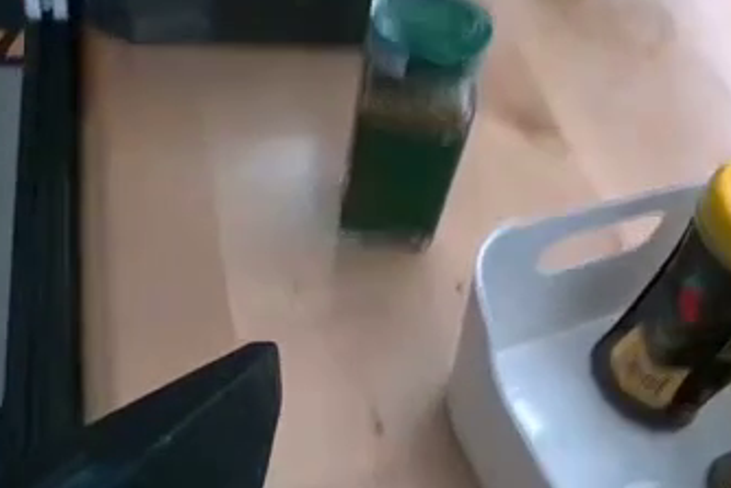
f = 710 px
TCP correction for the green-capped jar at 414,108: 0.026m to the left / 0.017m up
